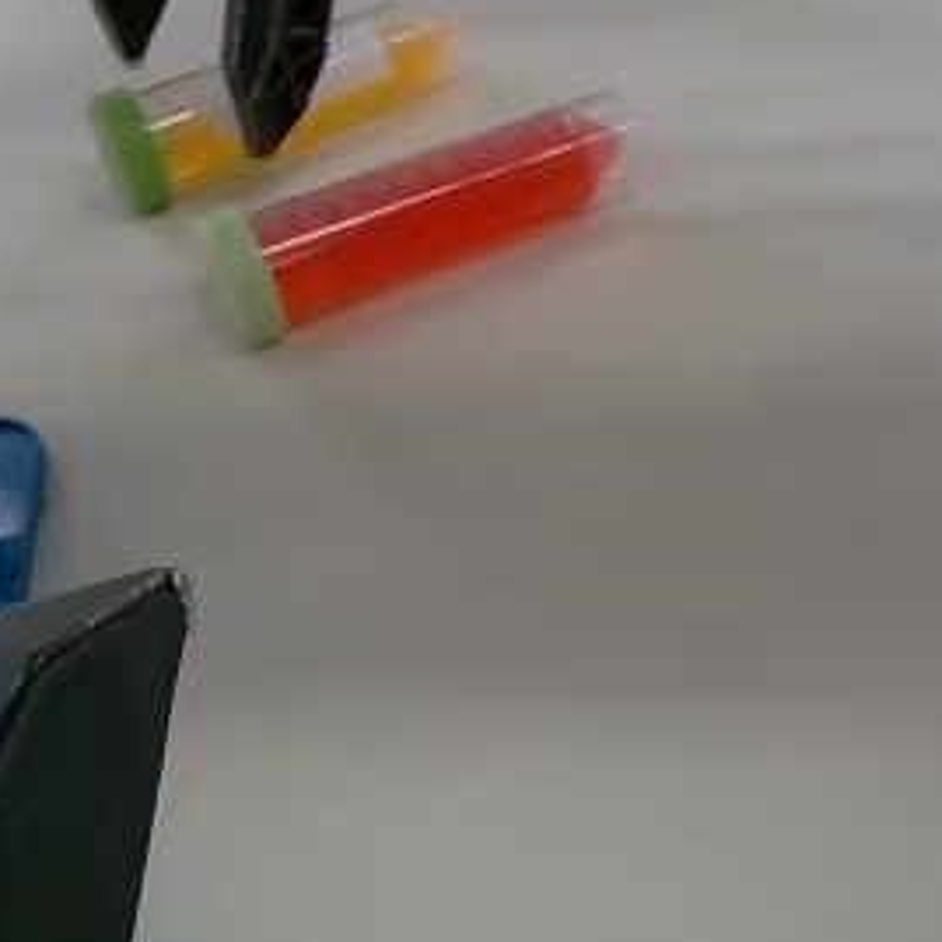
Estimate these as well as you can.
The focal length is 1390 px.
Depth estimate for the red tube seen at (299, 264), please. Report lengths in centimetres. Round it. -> 34 cm.
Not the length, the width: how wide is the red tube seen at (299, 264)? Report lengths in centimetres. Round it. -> 3 cm.
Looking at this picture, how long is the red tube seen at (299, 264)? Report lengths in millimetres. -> 110 mm.
